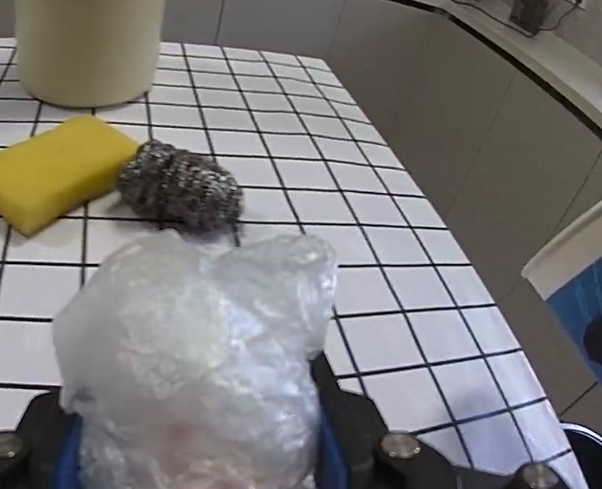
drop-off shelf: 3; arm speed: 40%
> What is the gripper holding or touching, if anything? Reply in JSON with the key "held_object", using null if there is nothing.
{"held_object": "crumpled clear plastic bag"}
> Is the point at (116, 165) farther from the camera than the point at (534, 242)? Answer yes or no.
no
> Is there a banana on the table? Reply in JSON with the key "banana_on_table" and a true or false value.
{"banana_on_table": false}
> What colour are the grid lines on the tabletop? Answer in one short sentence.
The grid lines are black.
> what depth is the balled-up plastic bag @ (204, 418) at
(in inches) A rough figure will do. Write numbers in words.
three inches
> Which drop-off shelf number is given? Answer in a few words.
Shelf 3
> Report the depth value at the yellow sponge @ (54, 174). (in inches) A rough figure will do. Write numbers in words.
ten inches
